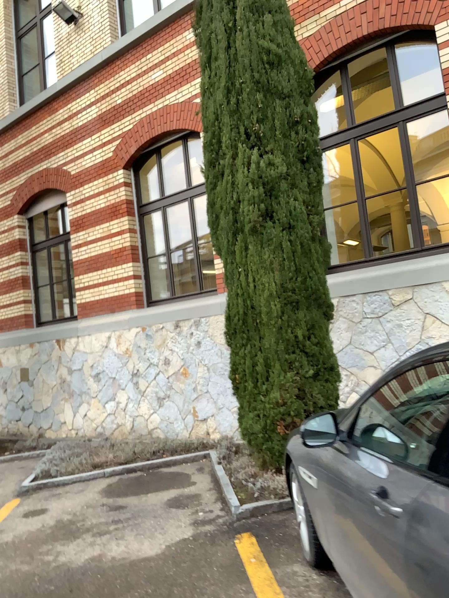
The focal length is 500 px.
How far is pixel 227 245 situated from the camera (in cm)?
467

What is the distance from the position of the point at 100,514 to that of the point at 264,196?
3.27m

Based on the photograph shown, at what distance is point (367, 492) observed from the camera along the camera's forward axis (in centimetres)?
180

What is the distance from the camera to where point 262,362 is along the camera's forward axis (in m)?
4.46

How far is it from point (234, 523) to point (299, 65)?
13.4ft

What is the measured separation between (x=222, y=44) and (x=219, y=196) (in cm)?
146

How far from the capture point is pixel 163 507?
14.8ft

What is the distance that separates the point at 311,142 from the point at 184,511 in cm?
351

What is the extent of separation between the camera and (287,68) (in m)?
4.66

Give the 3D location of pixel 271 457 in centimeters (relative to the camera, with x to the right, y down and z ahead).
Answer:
(43, 148, 448)

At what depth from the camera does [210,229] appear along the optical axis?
15.6ft

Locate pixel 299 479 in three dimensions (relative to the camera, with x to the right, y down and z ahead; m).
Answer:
(0.44, 1.08, 2.91)

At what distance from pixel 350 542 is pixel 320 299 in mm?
2530

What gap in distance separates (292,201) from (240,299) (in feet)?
3.29

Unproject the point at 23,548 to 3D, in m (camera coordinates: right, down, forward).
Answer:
(-1.59, 2.04, 3.97)

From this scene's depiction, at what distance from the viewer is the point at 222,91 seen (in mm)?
4730

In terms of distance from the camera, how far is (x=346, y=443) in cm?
224

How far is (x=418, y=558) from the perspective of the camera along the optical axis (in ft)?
4.60
